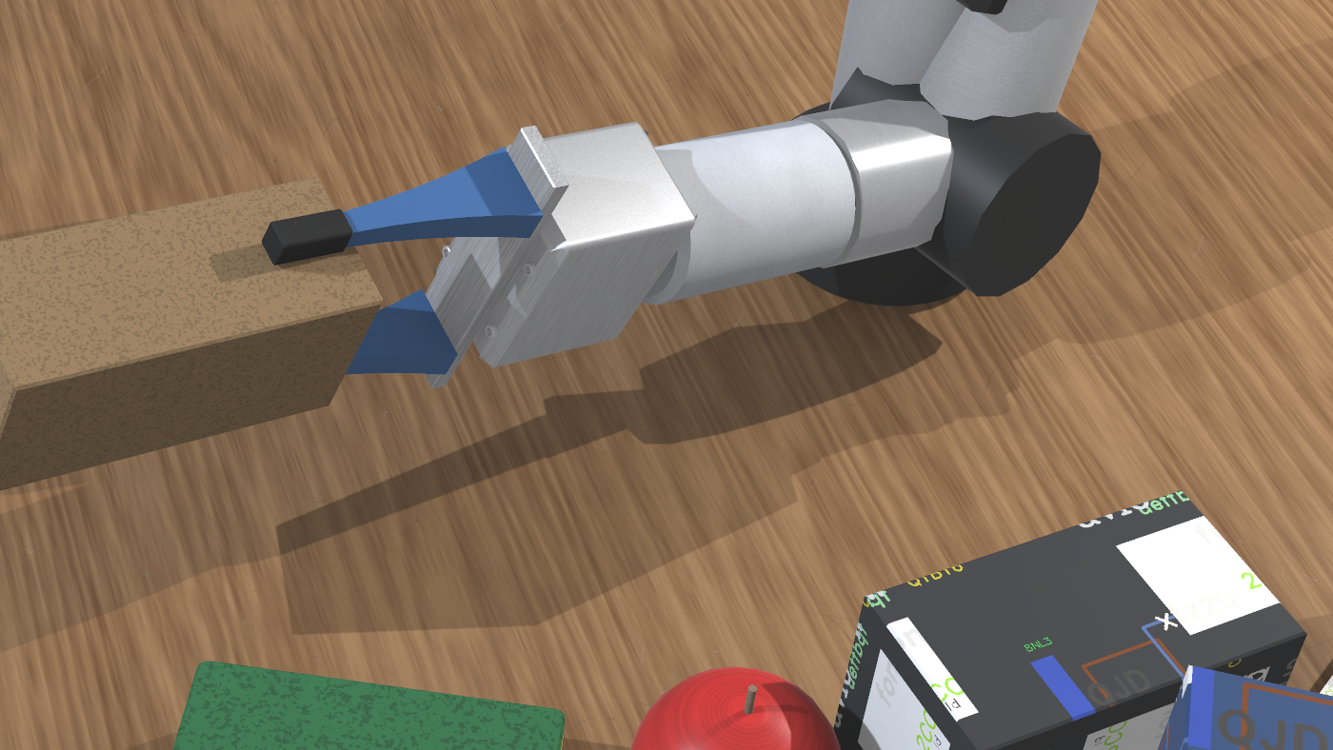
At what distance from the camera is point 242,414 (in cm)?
77.9

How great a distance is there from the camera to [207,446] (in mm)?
888

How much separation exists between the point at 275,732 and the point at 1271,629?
29.4cm

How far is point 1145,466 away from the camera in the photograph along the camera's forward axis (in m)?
0.930

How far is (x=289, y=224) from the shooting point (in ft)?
2.461

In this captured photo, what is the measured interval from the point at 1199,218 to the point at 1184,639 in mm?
312

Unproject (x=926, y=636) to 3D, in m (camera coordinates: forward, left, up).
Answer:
(0.755, -0.075, -0.075)

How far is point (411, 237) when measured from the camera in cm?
77.6

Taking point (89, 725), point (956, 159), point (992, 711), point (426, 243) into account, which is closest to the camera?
point (992, 711)

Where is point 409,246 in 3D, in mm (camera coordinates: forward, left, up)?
(974, 96, 48)

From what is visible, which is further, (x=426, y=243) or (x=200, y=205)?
(x=426, y=243)

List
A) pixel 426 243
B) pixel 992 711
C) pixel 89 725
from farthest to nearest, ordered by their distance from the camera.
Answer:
pixel 426 243, pixel 89 725, pixel 992 711

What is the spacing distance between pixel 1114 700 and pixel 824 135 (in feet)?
0.779

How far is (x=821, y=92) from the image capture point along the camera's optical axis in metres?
1.071

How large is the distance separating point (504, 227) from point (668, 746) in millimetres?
163

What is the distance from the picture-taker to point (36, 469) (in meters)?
0.745

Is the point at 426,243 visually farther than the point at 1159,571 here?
Yes

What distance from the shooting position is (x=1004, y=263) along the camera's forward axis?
0.934 m

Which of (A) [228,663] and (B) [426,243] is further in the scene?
(B) [426,243]

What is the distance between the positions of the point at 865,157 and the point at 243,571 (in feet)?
0.822

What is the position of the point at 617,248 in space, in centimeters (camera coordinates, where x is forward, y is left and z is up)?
(81.6, 1.5, 3.9)

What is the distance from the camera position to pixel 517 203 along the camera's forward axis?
787mm

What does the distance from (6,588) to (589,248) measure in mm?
217
